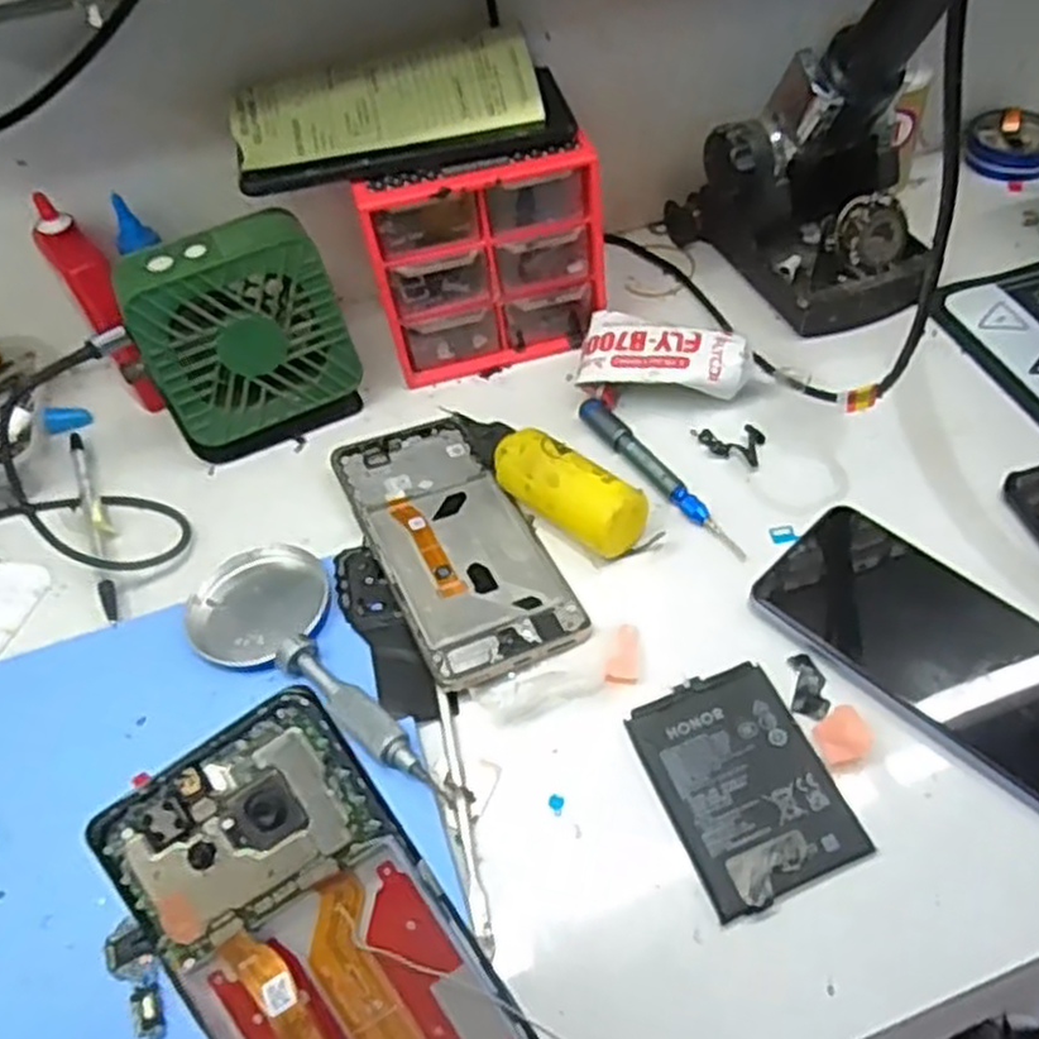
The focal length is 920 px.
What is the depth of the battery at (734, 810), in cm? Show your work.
Edge pixels: (692, 679), (800, 887)
Actual size across the view ≈ 9.5 cm
Size in the image = √((800 − 692)² + (887 − 679)²) = 234 px
Depth = focal length × actual size ÷ size in the image = 920 × 9.5 ÷ 234 = 37.4 cm
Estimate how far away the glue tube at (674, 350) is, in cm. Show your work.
Edge pixels: (580, 347), (753, 364)
Actual size across the view ≈ 9.7 cm
Size in the image = √((753 − 580)² + (364 − 347)²) = 174 px
Depth = focal length × actual size ÷ size in the image = 920 × 9.7 ÷ 174 = 51.3 cm
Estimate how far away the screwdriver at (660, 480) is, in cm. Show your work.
Edge pixels: (584, 401), (744, 560)
Actual size across the view ≈ 11.6 cm
Size in the image = √((744 − 584)² + (560 − 401)²) = 226 px
Depth = focal length × actual size ÷ size in the image = 920 × 11.6 ÷ 226 = 47.2 cm
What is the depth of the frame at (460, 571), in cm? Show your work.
Edge pixels: (393, 431), (518, 672)
Actual size across the view ≈ 13.3 cm
Size in the image = √((518 − 393)² + (672 − 431)²) = 271 px
Depth = focal length × actual size ÷ size in the image = 920 × 13.3 ÷ 271 = 45.2 cm
